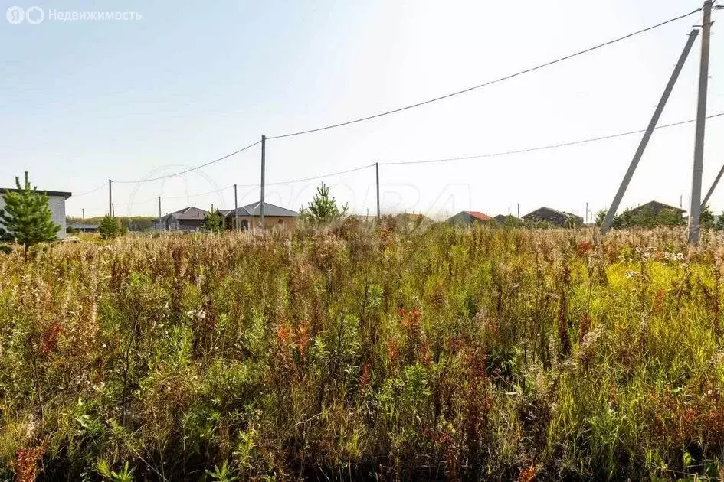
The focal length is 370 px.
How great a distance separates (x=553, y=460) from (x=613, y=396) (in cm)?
57

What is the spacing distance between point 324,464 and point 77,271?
5600 mm

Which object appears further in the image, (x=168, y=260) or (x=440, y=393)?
(x=168, y=260)

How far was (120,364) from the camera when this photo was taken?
270cm

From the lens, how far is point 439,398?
2070mm

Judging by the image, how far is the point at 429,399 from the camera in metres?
2.27

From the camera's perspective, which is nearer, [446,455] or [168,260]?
[446,455]

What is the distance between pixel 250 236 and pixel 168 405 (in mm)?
7492

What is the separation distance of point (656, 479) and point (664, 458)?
0.23 m

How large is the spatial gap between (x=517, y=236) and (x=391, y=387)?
20.3 feet

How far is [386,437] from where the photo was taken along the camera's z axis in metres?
2.22

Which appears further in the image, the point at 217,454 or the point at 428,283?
the point at 428,283

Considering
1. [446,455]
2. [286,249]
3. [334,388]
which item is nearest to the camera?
[446,455]

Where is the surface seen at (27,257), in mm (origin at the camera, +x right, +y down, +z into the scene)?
(-6923, 341, 7750)

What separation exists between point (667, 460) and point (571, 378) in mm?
610

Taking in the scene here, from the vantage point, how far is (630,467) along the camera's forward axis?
2.02 m

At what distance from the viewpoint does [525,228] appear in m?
9.21

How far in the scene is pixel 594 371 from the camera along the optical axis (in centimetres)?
258

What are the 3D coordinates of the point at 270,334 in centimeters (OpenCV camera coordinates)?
(-73, 75, 299)

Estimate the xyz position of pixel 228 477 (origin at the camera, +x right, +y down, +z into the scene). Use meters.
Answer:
(-0.72, 1.28, 2.03)

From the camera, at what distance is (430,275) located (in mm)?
4914

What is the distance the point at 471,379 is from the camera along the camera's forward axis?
214 cm

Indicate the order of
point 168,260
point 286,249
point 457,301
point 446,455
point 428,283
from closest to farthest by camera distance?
point 446,455 < point 457,301 < point 428,283 < point 168,260 < point 286,249
